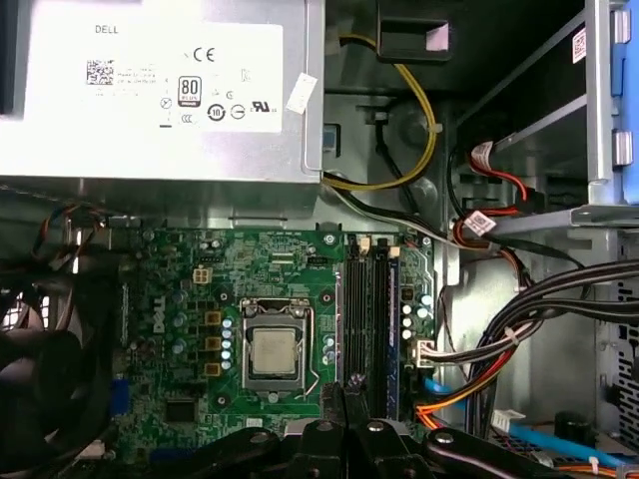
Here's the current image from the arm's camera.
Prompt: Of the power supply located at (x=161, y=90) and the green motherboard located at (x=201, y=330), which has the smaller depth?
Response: the power supply

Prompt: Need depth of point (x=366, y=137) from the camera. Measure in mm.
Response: 309 millimetres

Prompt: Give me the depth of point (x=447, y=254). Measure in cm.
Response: 30.1 centimetres

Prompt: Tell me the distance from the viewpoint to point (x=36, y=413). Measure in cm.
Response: 17.4 centimetres

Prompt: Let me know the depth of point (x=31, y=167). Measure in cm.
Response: 14.7 centimetres

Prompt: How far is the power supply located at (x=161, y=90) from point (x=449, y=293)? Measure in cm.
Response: 25.0 centimetres

